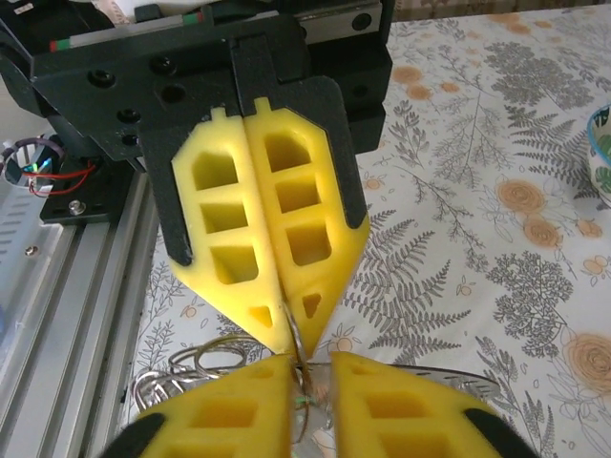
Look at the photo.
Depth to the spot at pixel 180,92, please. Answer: About 0.102 m from the camera.
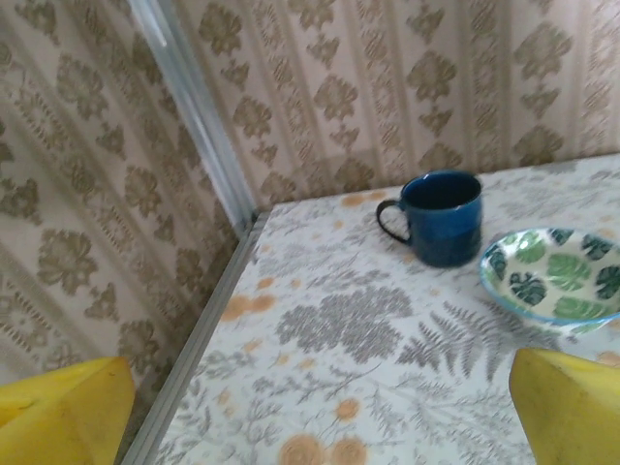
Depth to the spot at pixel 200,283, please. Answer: About 0.590 m from the camera.
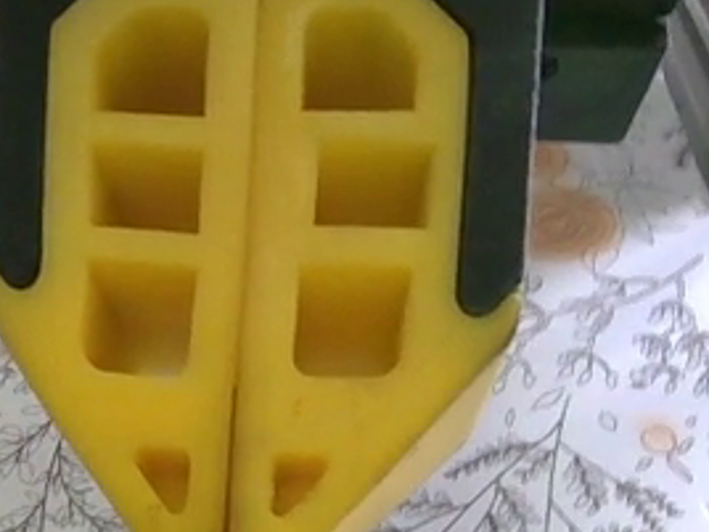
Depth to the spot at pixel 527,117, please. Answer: About 0.095 m from the camera.
